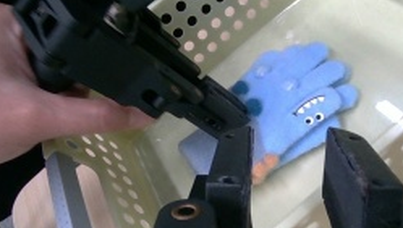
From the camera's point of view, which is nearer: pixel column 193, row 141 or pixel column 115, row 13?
pixel column 115, row 13

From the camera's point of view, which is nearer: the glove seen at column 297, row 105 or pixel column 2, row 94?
pixel column 2, row 94

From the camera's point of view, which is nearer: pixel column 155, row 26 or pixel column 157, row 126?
pixel column 155, row 26

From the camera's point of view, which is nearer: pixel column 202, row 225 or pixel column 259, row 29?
pixel column 202, row 225

